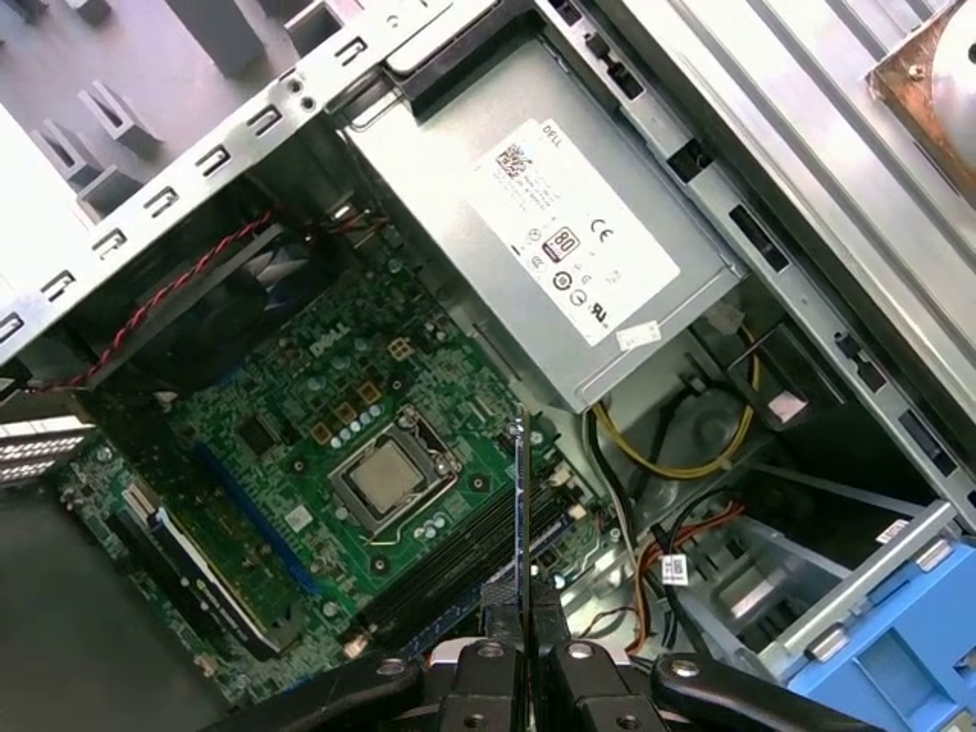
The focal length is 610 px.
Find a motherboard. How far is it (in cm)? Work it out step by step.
Position in the image: (310, 511)
Opposite edges: (139, 586), (504, 382)
Size in the image = √((504 − 139)² + (586 − 382)²) = 418 px
Actual size ≈ 24.5 cm
Distance = focal length × actual size / size in the image = 610 × 24.5 / 418 = 35.8 cm
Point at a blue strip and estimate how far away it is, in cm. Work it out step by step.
Position in the image: (202, 450)
Opposite edges: (196, 444), (318, 595)
Size in the image = √((318 − 196)² + (595 − 444)²) = 194 px
Actual size ≈ 11.2 cm
Distance = focal length × actual size / size in the image = 610 × 11.2 / 194 = 35.2 cm
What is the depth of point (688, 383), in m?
0.366
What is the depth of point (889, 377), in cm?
20.6
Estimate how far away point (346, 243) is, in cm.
32.9
